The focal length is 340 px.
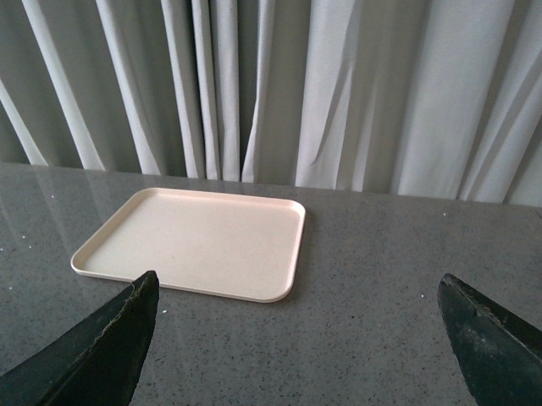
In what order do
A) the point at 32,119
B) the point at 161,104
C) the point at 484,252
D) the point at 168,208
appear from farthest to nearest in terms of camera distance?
the point at 32,119 > the point at 161,104 > the point at 168,208 > the point at 484,252

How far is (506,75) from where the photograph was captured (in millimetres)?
465

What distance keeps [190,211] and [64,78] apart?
1.073 ft

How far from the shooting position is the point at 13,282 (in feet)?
1.407

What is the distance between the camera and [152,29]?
1.805 feet

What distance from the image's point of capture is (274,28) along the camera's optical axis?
0.501 m

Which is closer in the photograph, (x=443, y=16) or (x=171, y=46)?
(x=443, y=16)

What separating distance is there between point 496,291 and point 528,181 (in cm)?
25.4

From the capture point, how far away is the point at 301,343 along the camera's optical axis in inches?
14.00

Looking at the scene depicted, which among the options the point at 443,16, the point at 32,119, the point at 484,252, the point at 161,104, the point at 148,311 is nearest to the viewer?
the point at 148,311

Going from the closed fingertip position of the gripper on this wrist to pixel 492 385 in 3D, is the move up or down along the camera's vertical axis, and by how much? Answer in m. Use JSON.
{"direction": "down", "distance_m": 0.019}

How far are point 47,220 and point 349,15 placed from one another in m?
0.555

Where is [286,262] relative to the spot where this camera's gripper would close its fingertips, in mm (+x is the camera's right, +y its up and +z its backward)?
(13, -53, -360)

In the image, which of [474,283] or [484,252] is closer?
[474,283]

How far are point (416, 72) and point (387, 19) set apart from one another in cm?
9.2

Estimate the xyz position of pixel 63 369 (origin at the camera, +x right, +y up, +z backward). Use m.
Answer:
(-0.039, -0.030, -0.062)

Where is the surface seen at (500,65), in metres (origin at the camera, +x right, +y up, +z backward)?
(0.314, 0.195, -0.459)

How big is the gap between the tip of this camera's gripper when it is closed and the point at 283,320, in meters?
0.300

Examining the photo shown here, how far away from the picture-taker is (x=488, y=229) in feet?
1.721

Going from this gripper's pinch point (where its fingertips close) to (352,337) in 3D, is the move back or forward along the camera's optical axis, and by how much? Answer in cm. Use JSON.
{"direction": "forward", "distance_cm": 26.2}

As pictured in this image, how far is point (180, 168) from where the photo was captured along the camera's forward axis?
2.272 ft

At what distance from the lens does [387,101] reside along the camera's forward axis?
1.762 feet

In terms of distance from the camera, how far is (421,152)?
55.9cm

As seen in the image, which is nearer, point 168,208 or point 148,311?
point 148,311

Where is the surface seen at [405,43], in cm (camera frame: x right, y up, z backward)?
(19.6, 24.0, -49.0)

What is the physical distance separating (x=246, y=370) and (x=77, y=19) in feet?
2.008

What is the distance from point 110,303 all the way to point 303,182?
56.3cm
